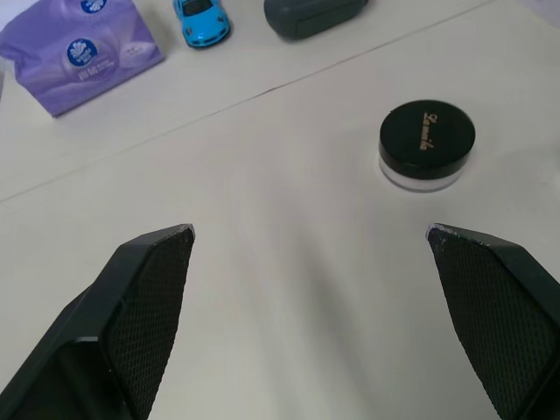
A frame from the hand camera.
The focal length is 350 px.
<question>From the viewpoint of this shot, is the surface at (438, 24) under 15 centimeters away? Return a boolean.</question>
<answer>false</answer>
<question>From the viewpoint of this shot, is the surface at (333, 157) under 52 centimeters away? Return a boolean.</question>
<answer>true</answer>
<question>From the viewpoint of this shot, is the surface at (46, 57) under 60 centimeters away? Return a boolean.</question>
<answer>true</answer>
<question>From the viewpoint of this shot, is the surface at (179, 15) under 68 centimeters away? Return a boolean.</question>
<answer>true</answer>
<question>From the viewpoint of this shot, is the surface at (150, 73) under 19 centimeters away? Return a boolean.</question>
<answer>false</answer>
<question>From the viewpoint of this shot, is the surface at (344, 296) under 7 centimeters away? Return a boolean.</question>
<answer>false</answer>
